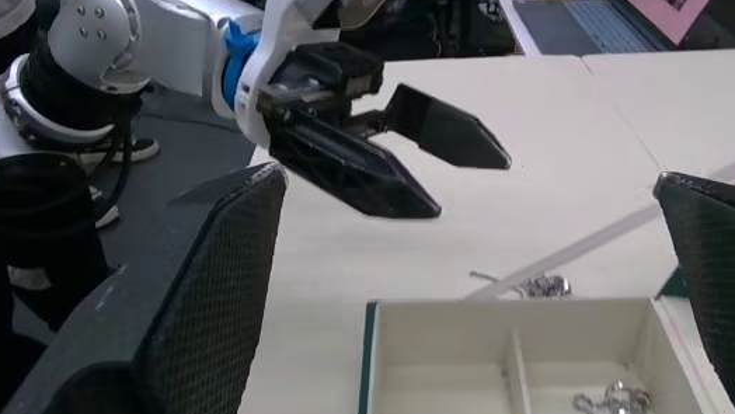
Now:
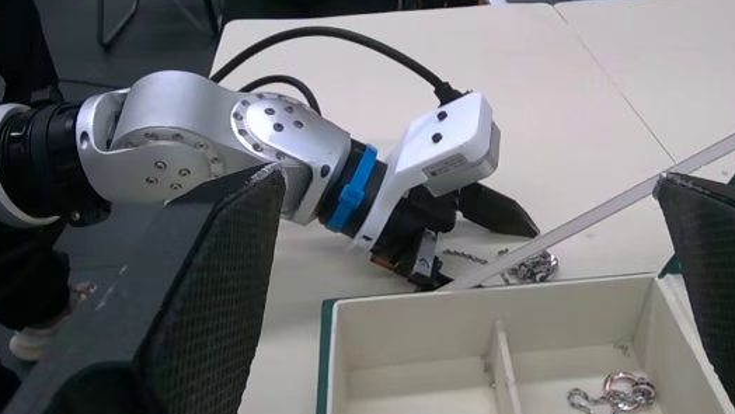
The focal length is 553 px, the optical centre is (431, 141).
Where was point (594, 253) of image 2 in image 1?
[604, 280]
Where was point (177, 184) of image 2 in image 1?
hidden
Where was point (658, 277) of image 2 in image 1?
[654, 298]
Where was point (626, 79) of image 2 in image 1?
[644, 127]
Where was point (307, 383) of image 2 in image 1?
[349, 377]
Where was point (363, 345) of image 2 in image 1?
[399, 345]
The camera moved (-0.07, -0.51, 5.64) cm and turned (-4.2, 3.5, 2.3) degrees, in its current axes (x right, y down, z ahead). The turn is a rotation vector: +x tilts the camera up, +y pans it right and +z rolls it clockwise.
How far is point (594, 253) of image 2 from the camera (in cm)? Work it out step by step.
In image 1: (604, 280)
Lens distortion: small
Corrected for the turn = (604, 280) rotated by (4.2, -3.5, -2.3) degrees = (570, 230)
Parallax in x = 570 − 594 = -24 px
Pixels from centre = 570 − 431 = 139 px
Depth = (focal length × move right − pixels from centre × move ahead) ÷ parallax = (553 × (-0.07) − 139 × 5.64) ÷ (-24) = (-38.71 − 783.96) ÷ (-24) = -822.67 ÷ (-24) = 34.3 cm
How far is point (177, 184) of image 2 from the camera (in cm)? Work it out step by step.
In image 1: hidden, so can't triangulate
Estimated depth ≈ 28.1 cm
